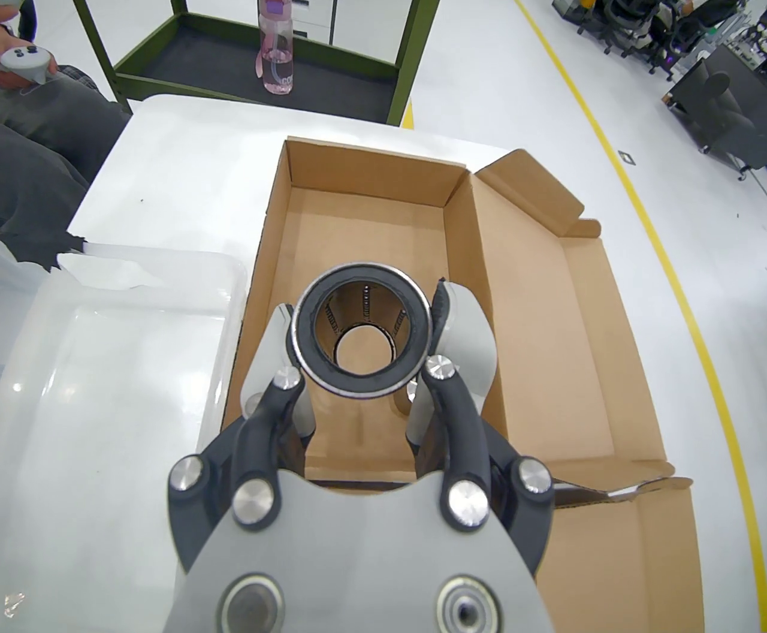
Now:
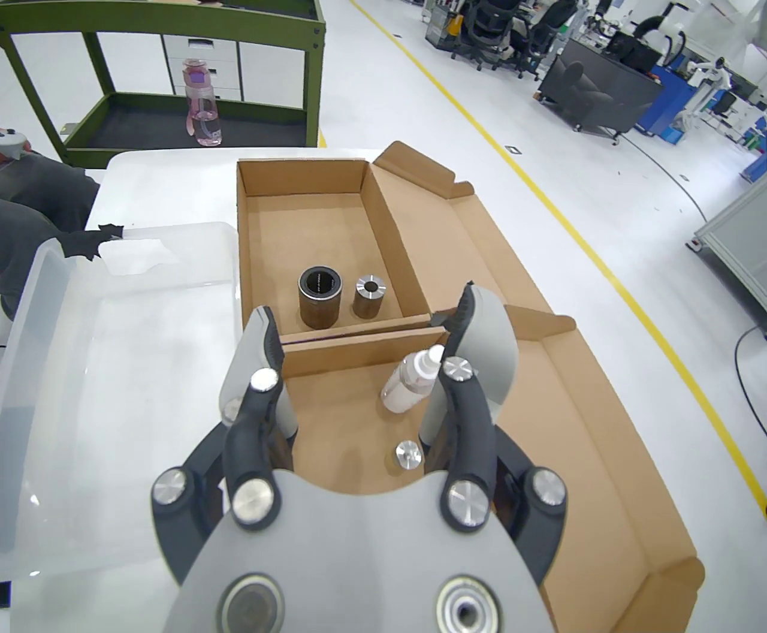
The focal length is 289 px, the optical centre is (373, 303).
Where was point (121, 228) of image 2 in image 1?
[83, 241]
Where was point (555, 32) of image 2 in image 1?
[704, 31]
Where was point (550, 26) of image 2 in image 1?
[701, 23]
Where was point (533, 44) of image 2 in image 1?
[676, 39]
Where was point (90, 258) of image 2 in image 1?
[46, 268]
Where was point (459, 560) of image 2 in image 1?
on the gripper
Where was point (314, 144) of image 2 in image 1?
[398, 119]
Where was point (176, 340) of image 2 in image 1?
[151, 388]
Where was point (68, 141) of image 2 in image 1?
[119, 66]
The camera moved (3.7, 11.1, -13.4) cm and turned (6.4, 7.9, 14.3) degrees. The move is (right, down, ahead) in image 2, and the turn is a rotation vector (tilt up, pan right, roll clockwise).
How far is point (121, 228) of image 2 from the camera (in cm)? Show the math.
In image 1: (83, 241)
Lens distortion: too large to triangulate
Depth ≈ 29.8 cm
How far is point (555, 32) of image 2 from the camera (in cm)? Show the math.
In image 1: (704, 31)
Lens distortion: too large to triangulate
Depth ≈ 297.7 cm
